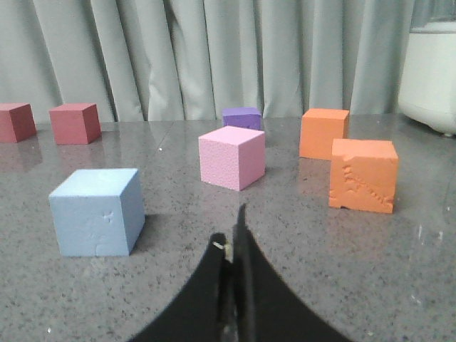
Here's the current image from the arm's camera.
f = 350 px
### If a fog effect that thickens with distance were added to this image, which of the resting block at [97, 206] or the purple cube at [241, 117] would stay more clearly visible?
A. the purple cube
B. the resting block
B

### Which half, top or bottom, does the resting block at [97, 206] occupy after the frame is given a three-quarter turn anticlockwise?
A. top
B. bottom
A

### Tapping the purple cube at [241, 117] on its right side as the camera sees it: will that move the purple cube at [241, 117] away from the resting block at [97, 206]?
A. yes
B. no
B

